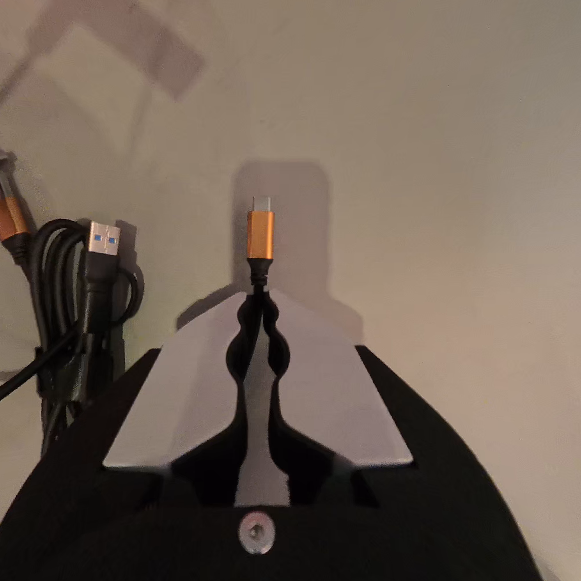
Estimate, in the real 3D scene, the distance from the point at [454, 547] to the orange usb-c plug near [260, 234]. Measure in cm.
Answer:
11.4 cm
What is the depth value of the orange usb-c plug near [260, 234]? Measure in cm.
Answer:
13.5 cm
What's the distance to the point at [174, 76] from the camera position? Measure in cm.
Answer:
15.4 cm
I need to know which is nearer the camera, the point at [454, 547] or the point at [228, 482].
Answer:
The point at [454, 547]
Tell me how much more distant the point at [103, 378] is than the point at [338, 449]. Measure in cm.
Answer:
7.1 cm
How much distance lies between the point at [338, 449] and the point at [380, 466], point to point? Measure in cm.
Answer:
0.9 cm
